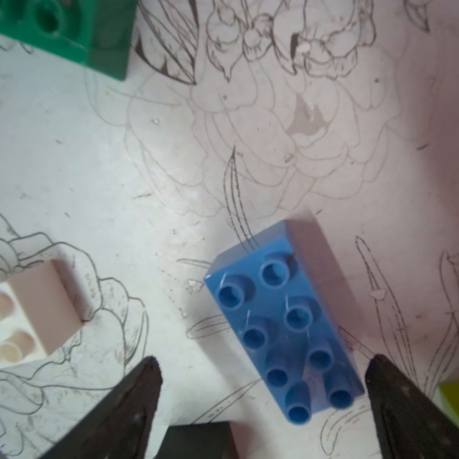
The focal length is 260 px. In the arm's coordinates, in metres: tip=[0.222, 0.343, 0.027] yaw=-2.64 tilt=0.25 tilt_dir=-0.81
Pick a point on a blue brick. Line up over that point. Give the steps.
Blue brick: at (260, 285)
Where the gripper would land: (264, 371)
Gap right in the picture ≈ -0.001 m
Gap up in the picture ≈ 0.034 m
Picture right, in the arm's axes = (cos(yaw), sin(yaw)) = (cos(-2.64), sin(-2.64)) = (-0.877, -0.481)
Picture up, in the arm's axes = (-sin(yaw), cos(yaw)) = (0.481, -0.877)
Move = gap right × picture right + gap up × picture up = -0.001 × (-0.877, -0.481) + 0.034 × (0.481, -0.877) = (0.017, -0.029) m
Target = tip + move = (0.222, 0.343) + (0.017, -0.029) = (0.239, 0.314) m
Distance to move = √(0.017² + (-0.029)²) = 0.034 m
Lined up to begin with (within 0.02 m)? 0.034 ≥ 0.02, so no
